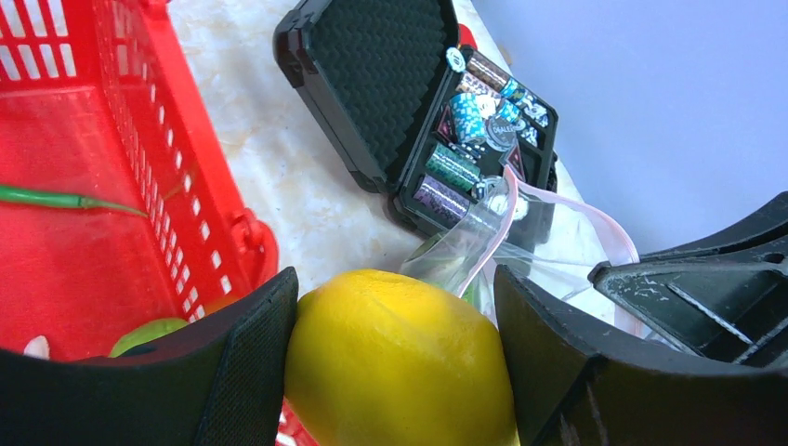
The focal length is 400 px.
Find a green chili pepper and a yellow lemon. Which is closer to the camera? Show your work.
Green chili pepper: at (12, 194), depth ≈ 34.2 cm
Yellow lemon: at (398, 375), depth ≈ 10.4 cm
Comparison: 10.4 < 34.2
Closer to the camera: yellow lemon
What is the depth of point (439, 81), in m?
0.578
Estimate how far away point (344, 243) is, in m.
0.485
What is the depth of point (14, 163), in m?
0.356
